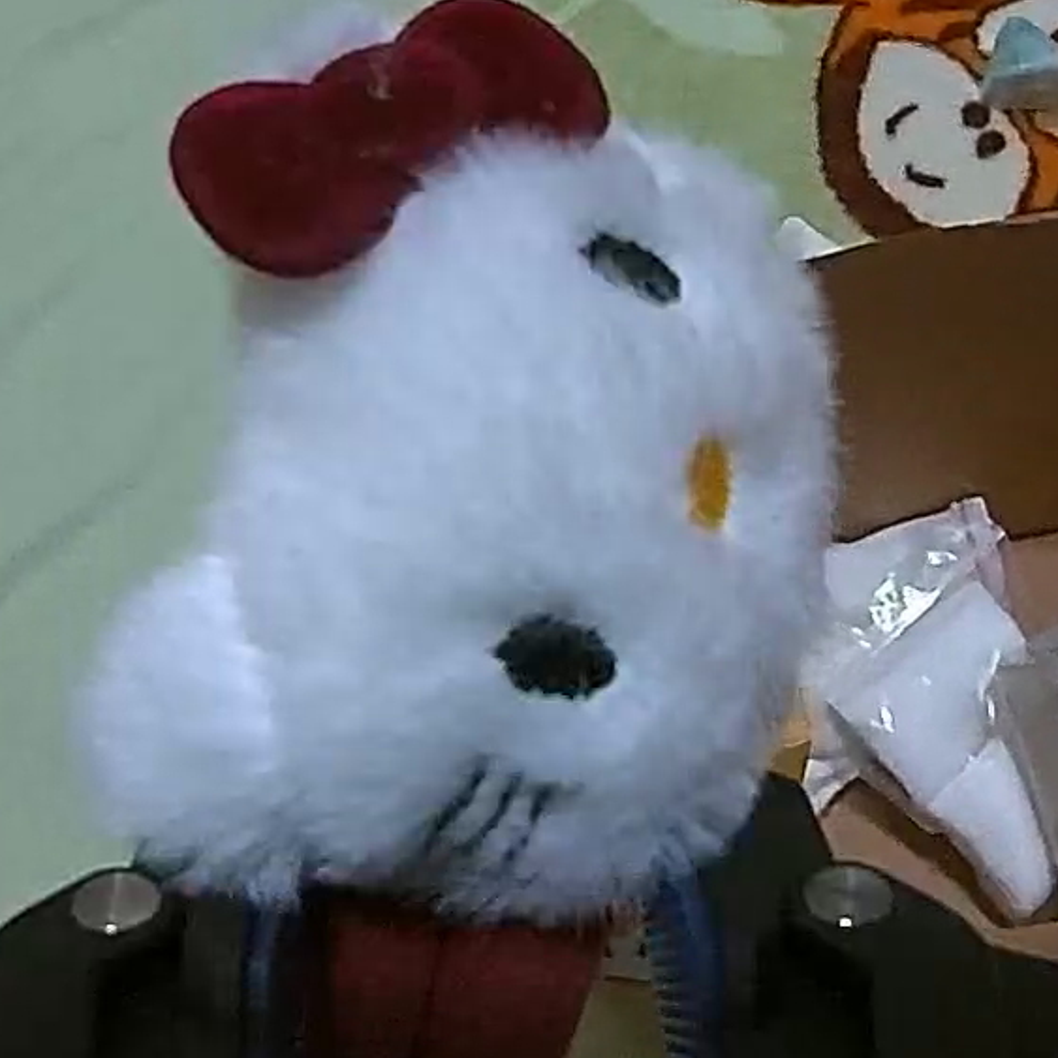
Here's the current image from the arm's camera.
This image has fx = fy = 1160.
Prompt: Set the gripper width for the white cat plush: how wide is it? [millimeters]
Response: 46 mm

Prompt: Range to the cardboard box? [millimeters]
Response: 287 mm

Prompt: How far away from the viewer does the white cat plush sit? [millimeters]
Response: 75 mm

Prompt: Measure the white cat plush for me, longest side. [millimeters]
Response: 68 mm

